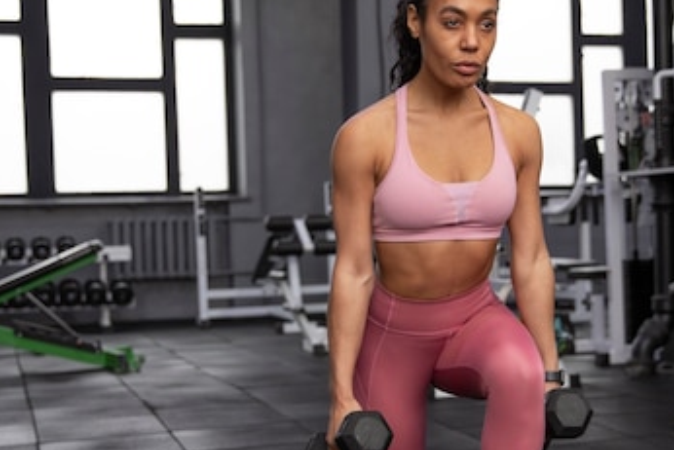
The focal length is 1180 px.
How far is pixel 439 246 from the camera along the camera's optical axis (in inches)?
72.9

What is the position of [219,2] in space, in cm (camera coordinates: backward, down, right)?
(-851, -158, -84)

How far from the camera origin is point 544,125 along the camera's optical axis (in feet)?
29.7

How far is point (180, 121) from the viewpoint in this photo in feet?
27.6

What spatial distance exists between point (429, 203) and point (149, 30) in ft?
22.4

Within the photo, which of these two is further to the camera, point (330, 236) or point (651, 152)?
point (330, 236)

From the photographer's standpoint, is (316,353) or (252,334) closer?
(316,353)

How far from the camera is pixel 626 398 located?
420cm

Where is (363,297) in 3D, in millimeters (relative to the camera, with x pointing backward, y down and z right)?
(-1841, 113, 41)

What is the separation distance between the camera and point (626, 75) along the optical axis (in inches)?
196

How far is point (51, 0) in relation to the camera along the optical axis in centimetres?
815

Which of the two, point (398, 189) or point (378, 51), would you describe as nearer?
point (398, 189)

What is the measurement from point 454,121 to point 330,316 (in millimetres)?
367

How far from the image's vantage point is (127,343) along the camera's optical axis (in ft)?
22.3

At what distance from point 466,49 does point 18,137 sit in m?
6.76

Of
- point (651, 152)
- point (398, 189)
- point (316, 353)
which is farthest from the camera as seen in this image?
point (316, 353)

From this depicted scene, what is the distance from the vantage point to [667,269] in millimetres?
4970

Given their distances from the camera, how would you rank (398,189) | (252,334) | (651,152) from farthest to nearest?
1. (252,334)
2. (651,152)
3. (398,189)

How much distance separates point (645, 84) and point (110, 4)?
446 cm

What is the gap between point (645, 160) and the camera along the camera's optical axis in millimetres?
4814

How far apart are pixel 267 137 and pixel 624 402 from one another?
15.3ft

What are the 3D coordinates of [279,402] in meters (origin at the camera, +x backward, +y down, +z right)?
(-4.36, 0.66, -0.21)

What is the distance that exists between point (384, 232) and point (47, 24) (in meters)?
6.70
